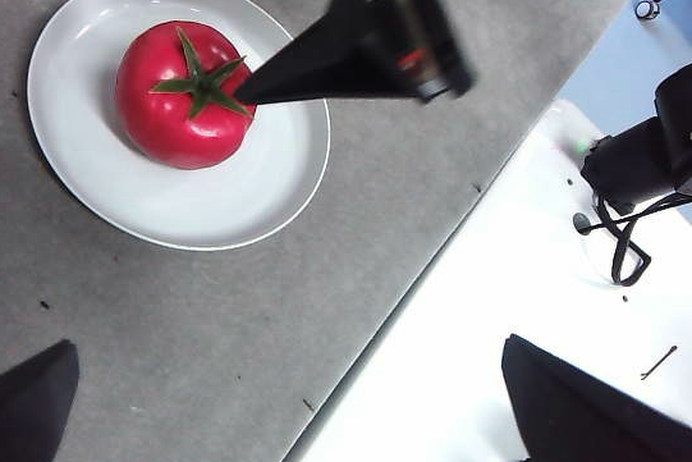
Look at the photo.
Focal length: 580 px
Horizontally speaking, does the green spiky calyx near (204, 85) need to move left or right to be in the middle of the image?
Right
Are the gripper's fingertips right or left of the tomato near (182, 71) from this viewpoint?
Right
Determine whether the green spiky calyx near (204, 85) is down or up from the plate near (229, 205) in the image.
Up
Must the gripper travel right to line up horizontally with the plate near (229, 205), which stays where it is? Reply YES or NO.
NO
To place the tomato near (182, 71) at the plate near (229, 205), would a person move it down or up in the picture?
Down
